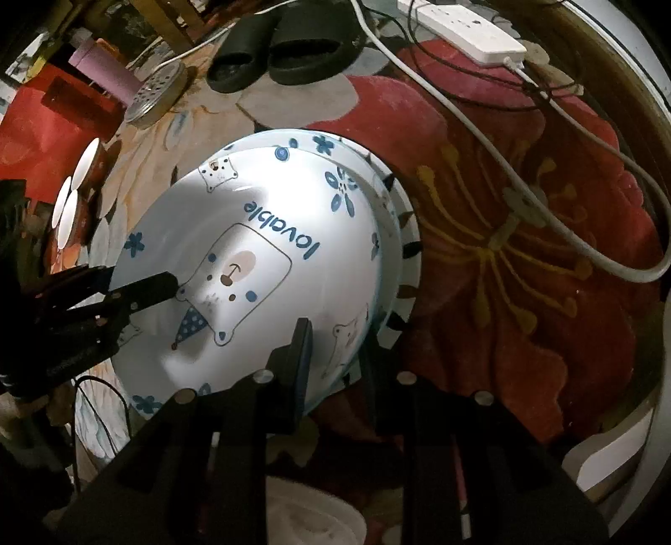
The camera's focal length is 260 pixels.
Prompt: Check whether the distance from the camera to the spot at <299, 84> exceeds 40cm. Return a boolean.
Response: false

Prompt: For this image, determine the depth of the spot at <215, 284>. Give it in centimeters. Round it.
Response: 16cm

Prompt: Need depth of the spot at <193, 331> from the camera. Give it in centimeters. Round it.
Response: 15cm

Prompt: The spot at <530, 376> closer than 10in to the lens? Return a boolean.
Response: true

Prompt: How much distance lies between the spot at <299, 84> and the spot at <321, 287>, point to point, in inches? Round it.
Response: 9in

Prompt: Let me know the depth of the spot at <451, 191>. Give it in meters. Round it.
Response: 0.18m

